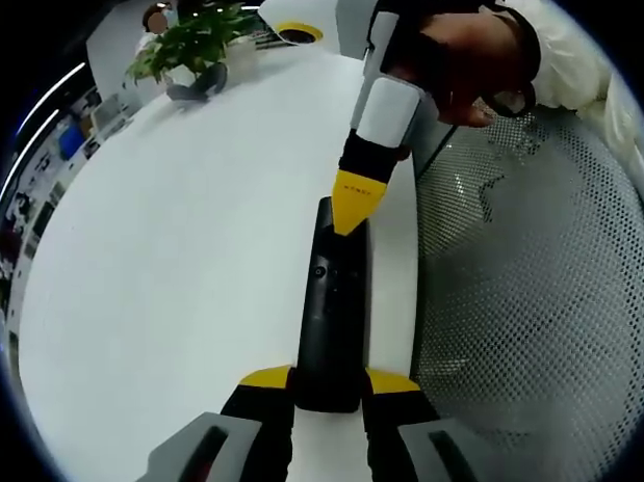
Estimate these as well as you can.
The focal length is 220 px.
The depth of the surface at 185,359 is 123 millimetres.
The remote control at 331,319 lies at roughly 128 millimetres from the camera.
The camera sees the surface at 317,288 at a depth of 140 millimetres.
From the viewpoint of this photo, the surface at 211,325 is 138 millimetres away.
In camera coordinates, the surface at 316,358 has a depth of 116 millimetres.
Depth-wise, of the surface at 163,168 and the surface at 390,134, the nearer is the surface at 390,134.
